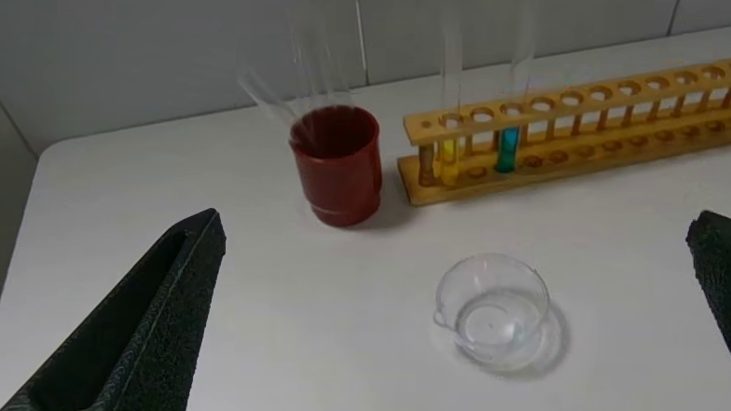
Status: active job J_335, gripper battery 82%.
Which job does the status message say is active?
J_335
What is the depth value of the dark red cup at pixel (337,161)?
51.6 centimetres
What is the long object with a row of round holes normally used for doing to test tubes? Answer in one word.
Holding
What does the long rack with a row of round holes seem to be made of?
Wood
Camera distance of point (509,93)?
68.1 centimetres
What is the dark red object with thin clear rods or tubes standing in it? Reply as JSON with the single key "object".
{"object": "cup"}
